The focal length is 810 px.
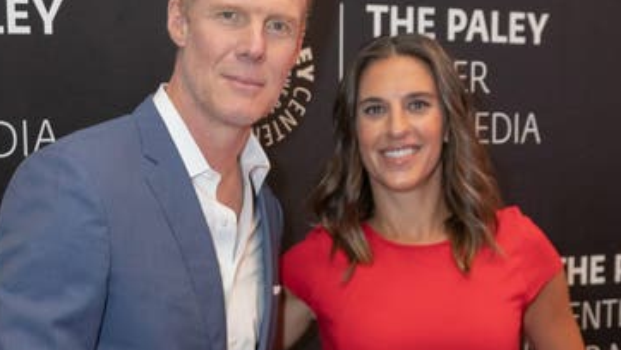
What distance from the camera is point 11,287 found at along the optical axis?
3.70 ft

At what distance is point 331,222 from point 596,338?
3.93 feet

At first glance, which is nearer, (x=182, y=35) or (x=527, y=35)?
(x=182, y=35)

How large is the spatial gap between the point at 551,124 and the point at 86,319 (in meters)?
1.62

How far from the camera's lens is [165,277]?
122 cm

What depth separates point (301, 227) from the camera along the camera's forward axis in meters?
2.11

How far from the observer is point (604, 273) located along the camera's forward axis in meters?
2.49

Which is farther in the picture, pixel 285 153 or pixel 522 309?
pixel 285 153

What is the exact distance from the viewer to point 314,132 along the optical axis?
2.09 m

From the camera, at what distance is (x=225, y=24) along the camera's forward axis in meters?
1.27

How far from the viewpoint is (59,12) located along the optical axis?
175 centimetres

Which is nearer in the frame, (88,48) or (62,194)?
(62,194)

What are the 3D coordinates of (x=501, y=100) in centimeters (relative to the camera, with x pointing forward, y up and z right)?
(230, 20, 52)

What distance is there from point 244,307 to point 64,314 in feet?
1.30

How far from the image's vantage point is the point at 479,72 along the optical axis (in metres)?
2.27

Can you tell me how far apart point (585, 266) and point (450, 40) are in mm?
798

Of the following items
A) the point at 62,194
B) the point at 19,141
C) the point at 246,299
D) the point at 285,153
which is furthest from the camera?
the point at 285,153

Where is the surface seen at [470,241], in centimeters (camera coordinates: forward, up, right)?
(163, -13, 31)

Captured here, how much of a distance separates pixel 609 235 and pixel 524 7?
722 mm

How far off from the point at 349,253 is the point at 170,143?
51 centimetres

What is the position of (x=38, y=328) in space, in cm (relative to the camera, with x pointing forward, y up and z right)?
(112, -22, -39)

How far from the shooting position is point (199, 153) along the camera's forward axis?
4.33 feet

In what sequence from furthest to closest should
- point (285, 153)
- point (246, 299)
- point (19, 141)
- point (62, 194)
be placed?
1. point (285, 153)
2. point (19, 141)
3. point (246, 299)
4. point (62, 194)
